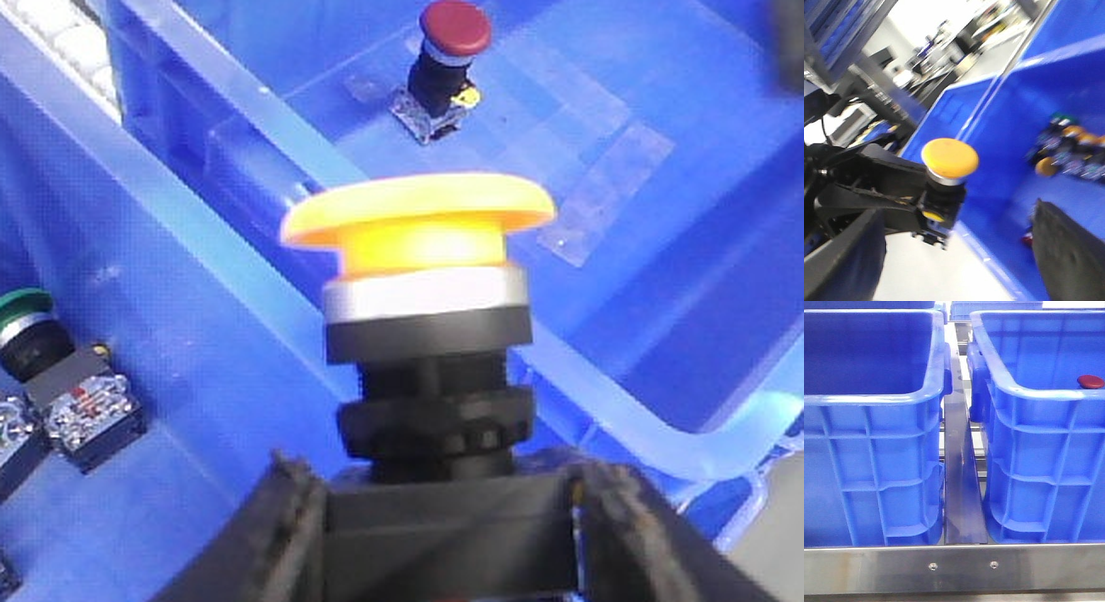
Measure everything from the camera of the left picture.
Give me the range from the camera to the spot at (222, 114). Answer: 347 mm.
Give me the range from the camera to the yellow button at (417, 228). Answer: 104 mm.
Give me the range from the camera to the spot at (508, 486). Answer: 104 mm.
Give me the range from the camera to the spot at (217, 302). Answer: 295 mm.
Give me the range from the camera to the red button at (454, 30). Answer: 490 mm.
